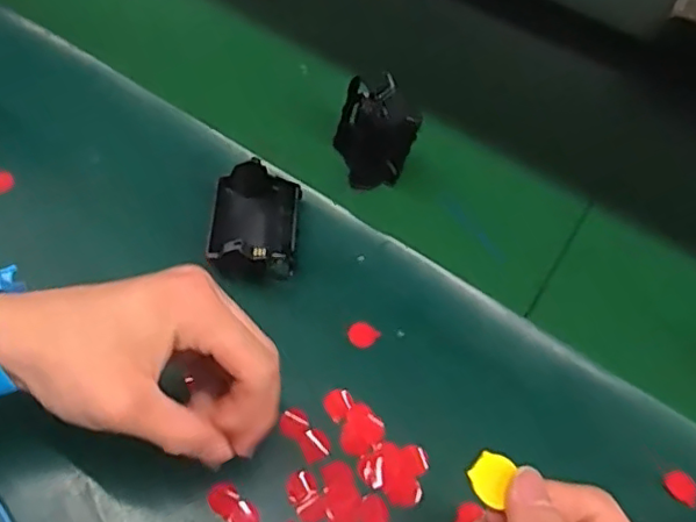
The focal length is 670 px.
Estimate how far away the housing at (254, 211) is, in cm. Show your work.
Edge pixels: (254, 157), (254, 279)
Physical size ≈ 7.7 cm
Size in pixels = 279 − 157 = 122 px
Depth = focal length × physical size / size in pixels = 670 × 7.7 / 122 = 42.3 cm
